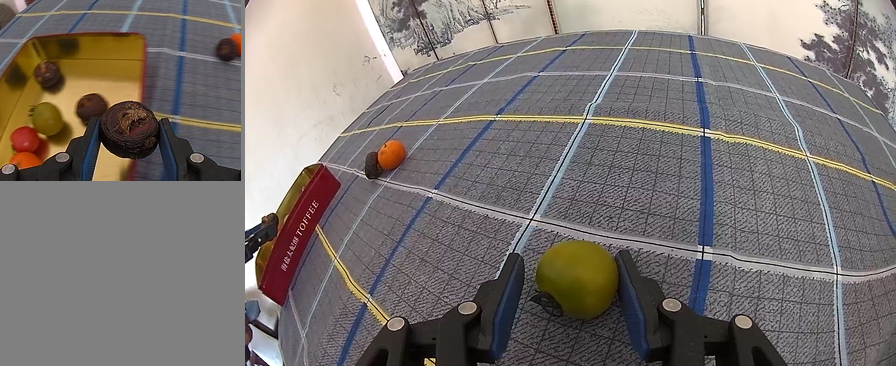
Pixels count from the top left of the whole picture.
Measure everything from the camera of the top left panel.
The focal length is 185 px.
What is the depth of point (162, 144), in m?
0.095
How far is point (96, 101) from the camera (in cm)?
19.2
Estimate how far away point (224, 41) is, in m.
0.235
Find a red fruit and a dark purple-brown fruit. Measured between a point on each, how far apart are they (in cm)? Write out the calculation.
Red fruit: at (25, 139), depth ≈ 16.0 cm
Dark purple-brown fruit: at (129, 129), depth ≈ 9.9 cm
Offset in the image plane ≈ 11.3 cm
Depth offset = 16.0 − 9.9 = 6.1 cm
Total distance = √(offset in the image plane² + depth offset²) = √(11.3² + 6.1²) = 12.8 cm
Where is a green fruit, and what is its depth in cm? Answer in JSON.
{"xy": [48, 118], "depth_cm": 17.2}
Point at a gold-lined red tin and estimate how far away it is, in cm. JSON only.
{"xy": [98, 48], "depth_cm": 23.9}
